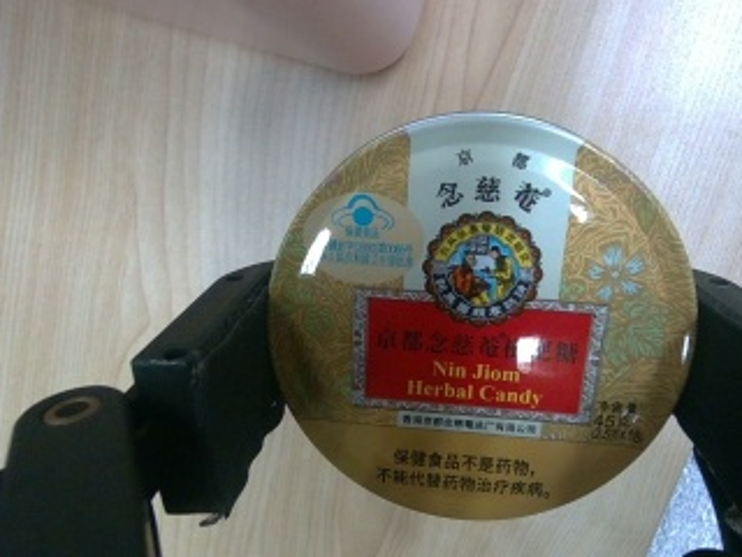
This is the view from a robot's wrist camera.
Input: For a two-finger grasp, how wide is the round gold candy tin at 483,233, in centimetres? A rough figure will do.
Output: roughly 7 cm
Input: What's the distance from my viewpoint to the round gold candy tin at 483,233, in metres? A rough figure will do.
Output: roughly 0.08 m
